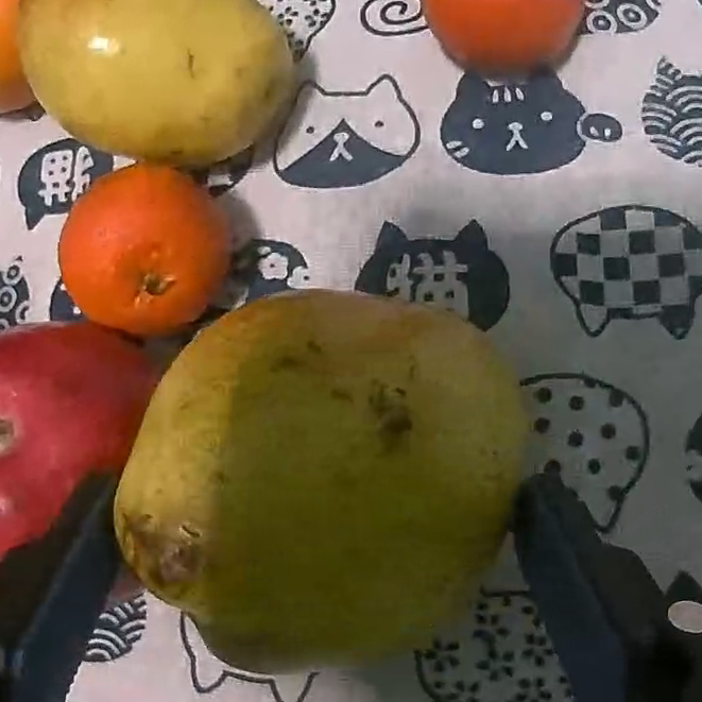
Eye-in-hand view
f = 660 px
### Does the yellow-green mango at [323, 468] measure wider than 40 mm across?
Yes.

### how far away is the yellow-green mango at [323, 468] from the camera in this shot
Approximately 9.5 cm.

